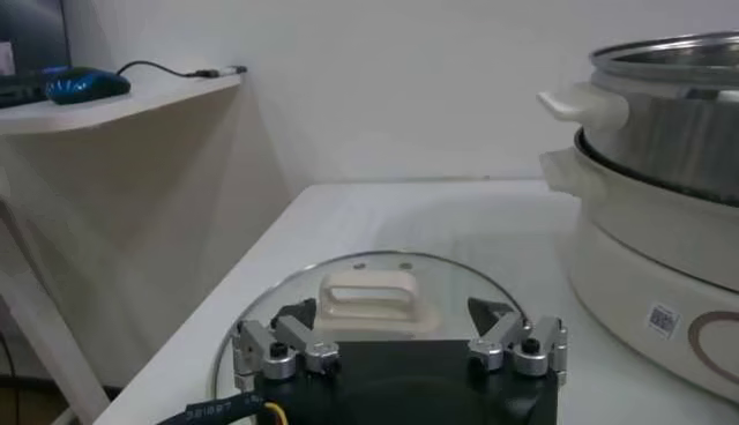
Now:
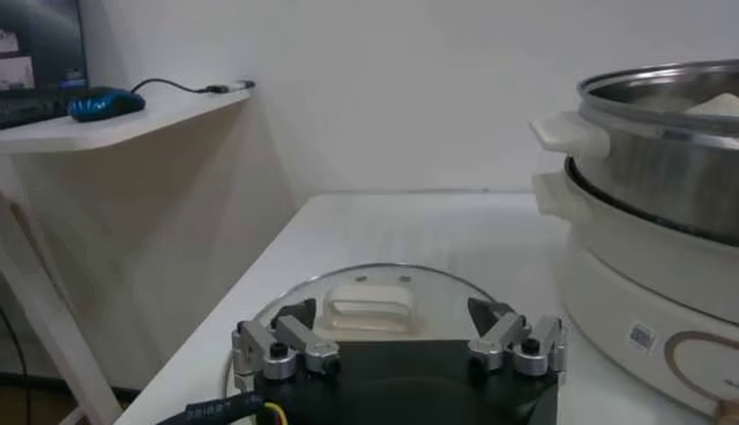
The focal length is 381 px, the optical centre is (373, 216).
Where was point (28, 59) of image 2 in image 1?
[8, 45]
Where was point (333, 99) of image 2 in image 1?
[328, 85]
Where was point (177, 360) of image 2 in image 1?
[164, 354]
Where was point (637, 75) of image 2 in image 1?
[649, 47]
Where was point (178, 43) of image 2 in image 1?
[166, 27]
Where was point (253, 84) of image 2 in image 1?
[245, 70]
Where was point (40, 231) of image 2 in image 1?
[27, 227]
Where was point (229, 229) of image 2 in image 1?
[222, 221]
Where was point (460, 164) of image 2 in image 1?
[459, 151]
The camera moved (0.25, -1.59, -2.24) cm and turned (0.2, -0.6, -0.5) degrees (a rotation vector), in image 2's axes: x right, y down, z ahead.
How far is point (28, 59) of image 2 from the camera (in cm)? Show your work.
Same point in image 1: (8, 45)
Lens distortion: small
Corrected for the turn = (8, 45) rotated by (-0.2, 0.6, 0.5) degrees = (18, 45)
Parallax in y = 45 - 59 = -14 px
Pixels from centre = 45 - 216 = -171 px
Depth = (focal length · move down - pixels from centre · move ahead) / parallax = (381 · (-1.59) - (-171) · (-2.24)) / (-14) = (-605.79 - 383.04) / (-14) = -988.83 / (-14) = 70.6 cm
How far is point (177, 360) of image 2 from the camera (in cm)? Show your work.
Same point in image 1: (164, 354)
Lens distortion: small
Corrected for the turn = (164, 354) rotated by (-0.2, 0.6, 0.5) degrees = (168, 353)
Parallax in x = 168 - 177 = -9 px, too small to triangulate
Estimated depth ≈ 38.8 cm
